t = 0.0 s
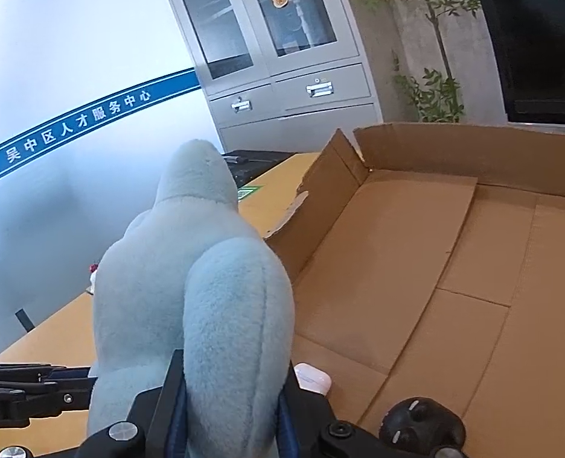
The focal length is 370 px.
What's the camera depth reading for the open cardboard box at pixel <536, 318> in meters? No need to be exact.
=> 0.3 metres.
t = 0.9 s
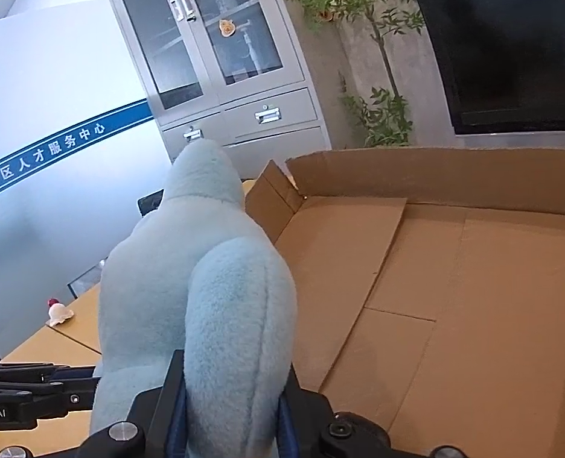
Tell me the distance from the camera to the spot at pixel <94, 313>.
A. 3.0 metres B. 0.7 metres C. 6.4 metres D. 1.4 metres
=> B
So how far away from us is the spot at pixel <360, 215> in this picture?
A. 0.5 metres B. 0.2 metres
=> A
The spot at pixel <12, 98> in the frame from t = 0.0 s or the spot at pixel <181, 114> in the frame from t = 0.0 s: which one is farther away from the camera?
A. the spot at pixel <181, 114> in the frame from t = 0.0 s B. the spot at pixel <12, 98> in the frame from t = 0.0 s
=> A
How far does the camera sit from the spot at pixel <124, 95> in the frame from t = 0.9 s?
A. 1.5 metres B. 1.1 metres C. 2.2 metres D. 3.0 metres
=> A
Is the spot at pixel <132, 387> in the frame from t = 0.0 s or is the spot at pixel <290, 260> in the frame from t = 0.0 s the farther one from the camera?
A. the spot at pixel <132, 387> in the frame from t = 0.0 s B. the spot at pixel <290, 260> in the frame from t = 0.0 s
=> B
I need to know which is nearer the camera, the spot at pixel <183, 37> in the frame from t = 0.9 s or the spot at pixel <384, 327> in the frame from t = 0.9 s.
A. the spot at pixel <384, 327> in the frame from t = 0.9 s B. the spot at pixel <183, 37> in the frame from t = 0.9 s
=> A
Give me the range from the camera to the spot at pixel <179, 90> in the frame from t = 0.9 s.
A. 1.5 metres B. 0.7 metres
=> A
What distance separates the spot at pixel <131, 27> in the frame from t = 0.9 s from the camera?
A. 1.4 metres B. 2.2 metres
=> A
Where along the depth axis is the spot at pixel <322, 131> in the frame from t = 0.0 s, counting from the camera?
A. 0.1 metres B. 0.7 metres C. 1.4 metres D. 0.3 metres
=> C
